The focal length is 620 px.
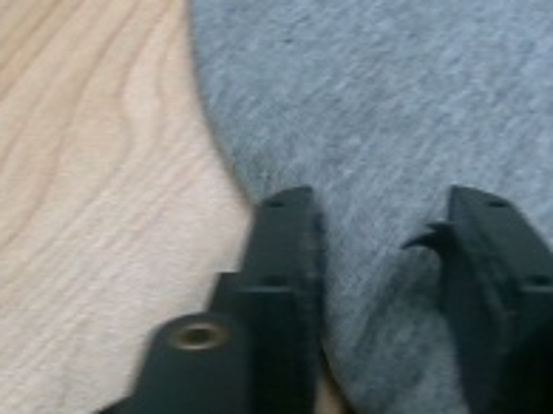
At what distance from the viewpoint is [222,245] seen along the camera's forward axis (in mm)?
116

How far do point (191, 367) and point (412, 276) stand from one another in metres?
0.04

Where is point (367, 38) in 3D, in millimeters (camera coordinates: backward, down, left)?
(-121, -33, -18)

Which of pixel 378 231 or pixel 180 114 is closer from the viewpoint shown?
pixel 378 231

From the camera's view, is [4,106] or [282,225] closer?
[282,225]

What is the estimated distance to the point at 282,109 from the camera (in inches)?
4.46

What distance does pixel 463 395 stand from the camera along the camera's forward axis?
8.6 centimetres

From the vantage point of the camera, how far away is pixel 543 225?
0.10 m

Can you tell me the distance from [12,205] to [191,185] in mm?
34

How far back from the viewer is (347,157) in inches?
4.21

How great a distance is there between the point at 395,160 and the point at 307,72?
2.5 cm

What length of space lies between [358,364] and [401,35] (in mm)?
69

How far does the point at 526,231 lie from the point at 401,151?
2.9cm

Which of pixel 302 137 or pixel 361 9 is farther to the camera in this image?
pixel 361 9

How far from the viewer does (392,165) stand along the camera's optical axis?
10.6 centimetres

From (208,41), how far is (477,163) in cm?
6.3

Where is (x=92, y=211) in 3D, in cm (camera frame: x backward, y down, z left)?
(-12.1, 0.1, 3.4)

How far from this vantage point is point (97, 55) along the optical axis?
0.14 meters

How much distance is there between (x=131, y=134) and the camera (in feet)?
0.42

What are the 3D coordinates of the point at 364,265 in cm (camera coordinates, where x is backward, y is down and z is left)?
(-9.9, 1.0, -1.5)

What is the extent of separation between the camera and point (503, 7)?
0.13m
